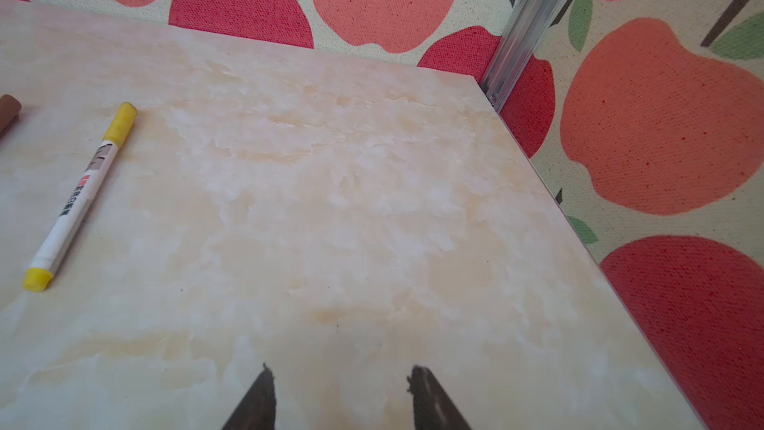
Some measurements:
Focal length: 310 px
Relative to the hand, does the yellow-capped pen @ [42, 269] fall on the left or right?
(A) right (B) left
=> B
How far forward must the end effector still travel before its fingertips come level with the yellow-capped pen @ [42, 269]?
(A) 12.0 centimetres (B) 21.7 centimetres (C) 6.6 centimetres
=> C
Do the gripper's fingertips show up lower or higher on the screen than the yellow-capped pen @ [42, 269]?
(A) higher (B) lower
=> B
